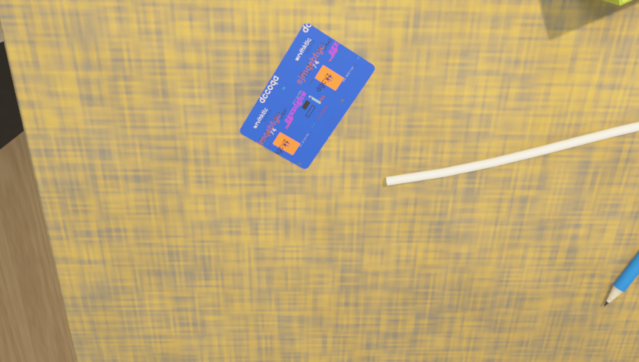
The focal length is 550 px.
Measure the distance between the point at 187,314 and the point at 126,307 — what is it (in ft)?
0.154

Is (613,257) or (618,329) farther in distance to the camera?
(618,329)

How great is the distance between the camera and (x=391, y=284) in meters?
0.433

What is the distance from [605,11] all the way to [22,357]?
1465mm

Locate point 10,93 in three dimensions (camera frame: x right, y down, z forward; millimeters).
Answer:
(-540, -152, 967)

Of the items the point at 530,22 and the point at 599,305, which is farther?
the point at 599,305

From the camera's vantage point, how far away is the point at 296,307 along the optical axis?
440 mm

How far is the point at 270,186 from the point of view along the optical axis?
0.392m

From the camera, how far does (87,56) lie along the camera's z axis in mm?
349

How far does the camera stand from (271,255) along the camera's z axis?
0.418 m

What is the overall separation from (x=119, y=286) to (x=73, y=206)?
0.073 metres

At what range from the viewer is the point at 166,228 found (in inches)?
15.93

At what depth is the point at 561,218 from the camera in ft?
1.348

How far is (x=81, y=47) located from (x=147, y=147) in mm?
75

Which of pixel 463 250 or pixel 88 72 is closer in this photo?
pixel 88 72

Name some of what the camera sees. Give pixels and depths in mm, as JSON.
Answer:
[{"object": "card", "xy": [307, 96], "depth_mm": 364}]

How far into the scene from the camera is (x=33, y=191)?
116.6cm

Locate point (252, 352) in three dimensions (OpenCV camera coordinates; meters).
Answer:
(-0.055, 0.142, 0.459)
